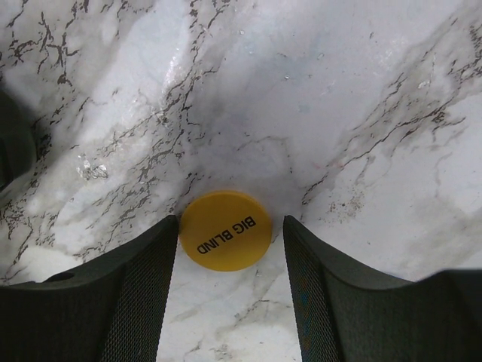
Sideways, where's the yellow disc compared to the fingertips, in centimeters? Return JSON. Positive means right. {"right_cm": -0.3}
